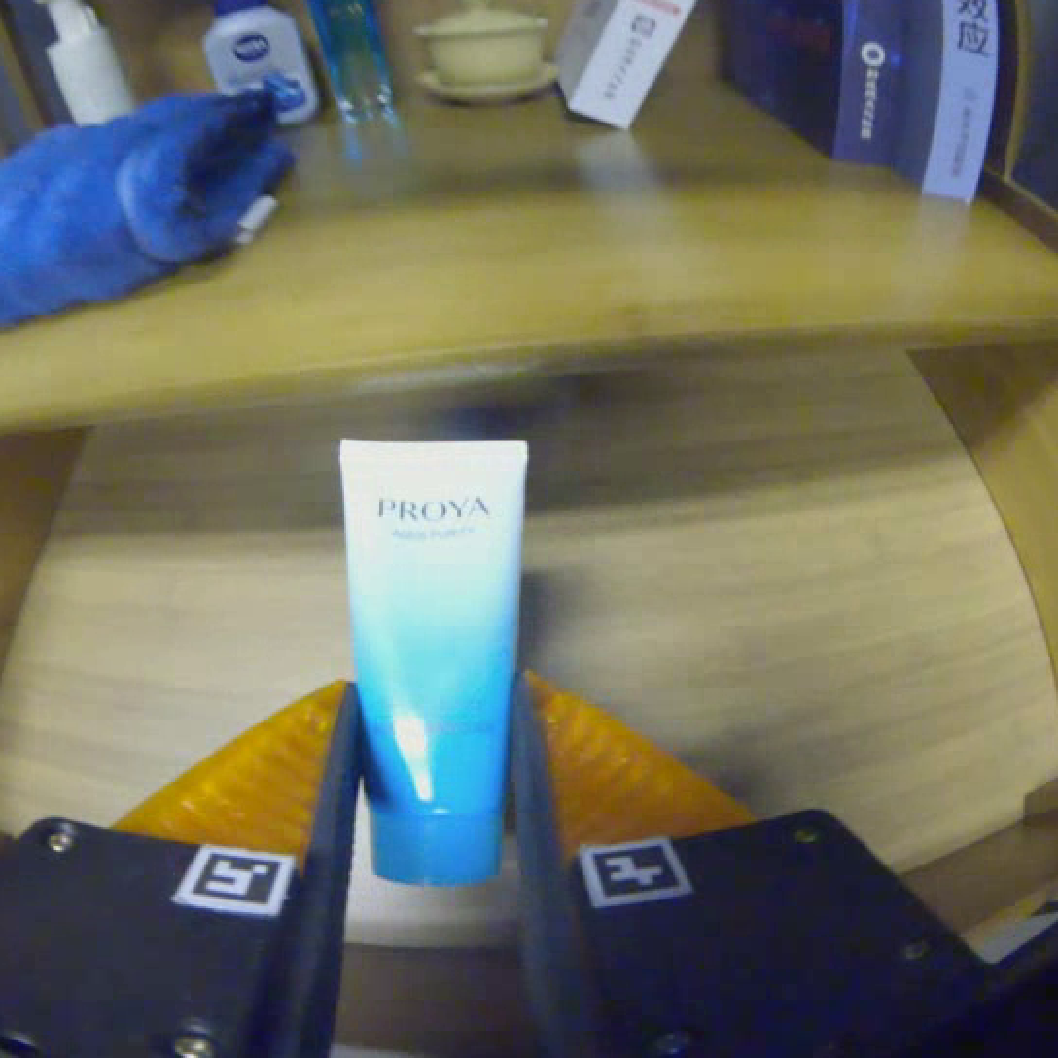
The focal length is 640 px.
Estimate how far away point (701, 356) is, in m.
0.17
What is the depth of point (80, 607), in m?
0.26
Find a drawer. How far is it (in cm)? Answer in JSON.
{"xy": [543, 599], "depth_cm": 24.1}
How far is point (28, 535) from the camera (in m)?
0.28
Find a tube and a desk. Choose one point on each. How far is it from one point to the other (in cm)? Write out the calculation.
Tube: pixel (430, 640), depth: about 12.2 cm
Desk: pixel (543, 288), depth: about 18.8 cm
Offset across the image: about 10.6 cm
Depth offset = 18.8 - 12.2 = 6.6 cm
Total distance = sqrt(offset across the image^2 + depth offset^2) = sqrt(10.6^2 + 6.6^2) = 12.5 cm
